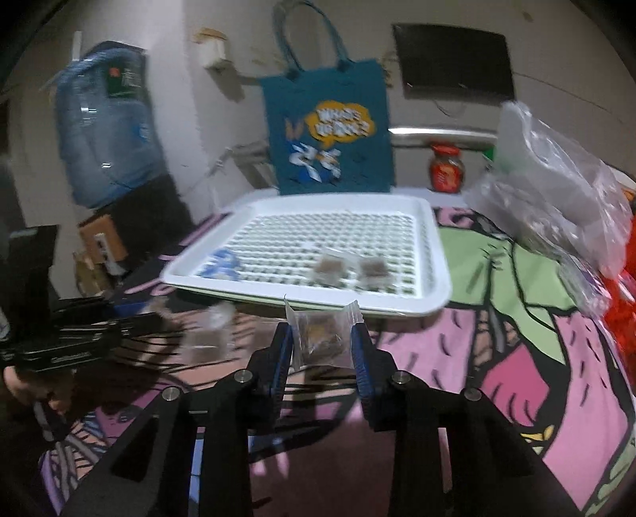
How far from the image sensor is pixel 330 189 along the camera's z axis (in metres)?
0.512

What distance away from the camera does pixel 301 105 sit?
43.6 centimetres

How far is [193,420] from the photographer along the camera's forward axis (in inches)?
2.44

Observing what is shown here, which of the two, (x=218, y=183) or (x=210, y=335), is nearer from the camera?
(x=210, y=335)

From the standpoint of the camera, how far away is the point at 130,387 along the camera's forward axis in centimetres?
16.2

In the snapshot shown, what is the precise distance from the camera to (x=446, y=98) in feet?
3.660

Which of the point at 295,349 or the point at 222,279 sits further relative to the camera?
the point at 222,279

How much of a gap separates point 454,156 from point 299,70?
1.221 feet

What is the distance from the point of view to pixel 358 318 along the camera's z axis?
0.141 metres

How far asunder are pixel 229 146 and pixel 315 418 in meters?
0.687

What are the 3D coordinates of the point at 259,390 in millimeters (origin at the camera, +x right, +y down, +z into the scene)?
(-20, 41, 72)

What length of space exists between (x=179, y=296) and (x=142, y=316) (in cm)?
12.0

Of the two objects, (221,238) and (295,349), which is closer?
(295,349)

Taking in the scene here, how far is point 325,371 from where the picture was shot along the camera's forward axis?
17.3 cm

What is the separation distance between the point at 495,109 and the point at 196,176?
1722 millimetres

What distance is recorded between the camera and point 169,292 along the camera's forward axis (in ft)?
0.949

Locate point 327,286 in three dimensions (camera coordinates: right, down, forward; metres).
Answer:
(0.008, 0.020, 0.238)

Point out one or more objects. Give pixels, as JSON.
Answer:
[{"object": "water bottle", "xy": [103, 131]}]
